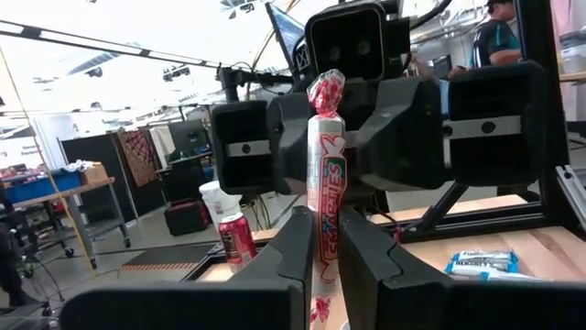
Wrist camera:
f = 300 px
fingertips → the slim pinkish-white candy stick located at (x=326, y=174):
17 millimeters
